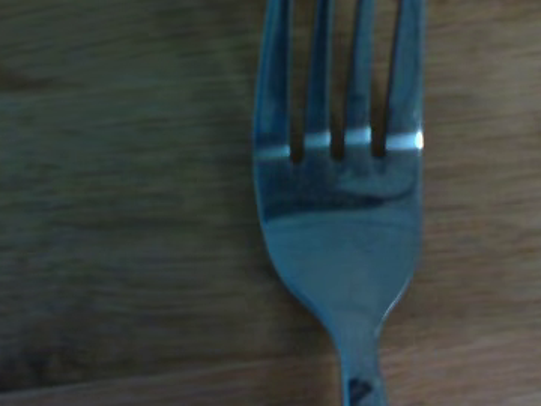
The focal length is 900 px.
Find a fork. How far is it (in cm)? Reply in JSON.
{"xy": [340, 221], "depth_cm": 14.4}
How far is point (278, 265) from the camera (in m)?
0.14
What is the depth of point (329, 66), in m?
0.15
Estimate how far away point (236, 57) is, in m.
0.15
